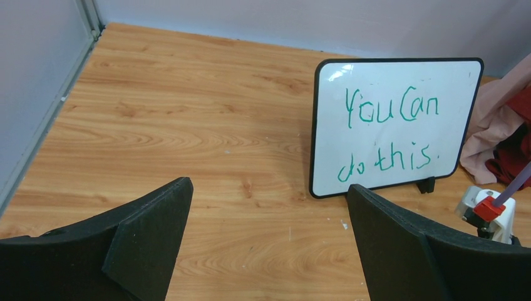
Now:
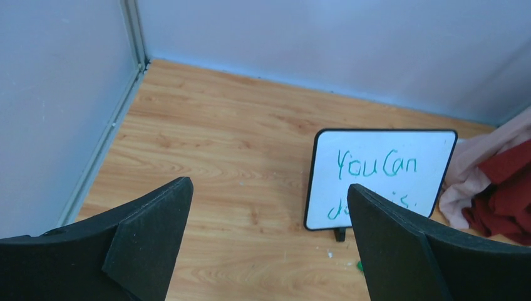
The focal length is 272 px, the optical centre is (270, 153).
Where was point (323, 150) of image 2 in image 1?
[327, 89]
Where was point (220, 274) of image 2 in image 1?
[209, 263]
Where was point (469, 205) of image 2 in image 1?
[492, 157]
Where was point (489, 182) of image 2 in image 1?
[520, 121]
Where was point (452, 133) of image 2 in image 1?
[477, 63]
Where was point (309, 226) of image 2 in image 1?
[315, 193]
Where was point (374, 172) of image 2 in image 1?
[390, 116]
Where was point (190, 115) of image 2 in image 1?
[157, 79]
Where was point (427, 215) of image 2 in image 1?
[451, 171]
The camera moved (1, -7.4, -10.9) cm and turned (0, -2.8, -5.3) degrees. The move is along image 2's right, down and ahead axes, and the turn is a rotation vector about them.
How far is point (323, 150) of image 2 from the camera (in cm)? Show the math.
Match in image 1: (327, 89)
Lens distortion: small
Without the rotation = (327, 89) rotated by (0, 2.8, 5.3) degrees = (347, 94)
Shift in y = 94 - 150 = -56 px
Pixels from centre = 94 - 153 = -59 px
Depth = (focal length * move down - pixels from centre * move ahead) / shift = (272 * (-7.4) - (-59) * (-10.9)) / (-56) = (-2012.8 - 643.1) / (-56) = -2655.9 / (-56) = 47.4 cm
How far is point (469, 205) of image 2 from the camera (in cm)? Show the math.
Match in image 1: (492, 157)
Lens distortion: small
Without the rotation = (492, 157) rotated by (0, 2.8, 5.3) degrees = (514, 179)
Shift in x = 514 - 469 = 45 px
Pixels from centre = 514 - 270 = 244 px
Depth = (focal length * move right - pixels from centre * move ahead) / shift = (272 * 1 - 244 * (-10.9)) / 45 = (272 - (-2659.6)) / 45 = 2931.6 / 45 = 65.1 cm
